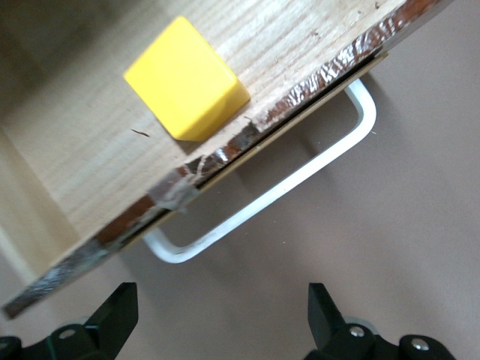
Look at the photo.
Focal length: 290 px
[INFO] the white handle forward distance from tips along the gripper's axis: 1.3 in
[INFO] jaw tip to the yellow block distance: 4.8 in
[INFO] the white handle lateral side vs the fingertips: Left
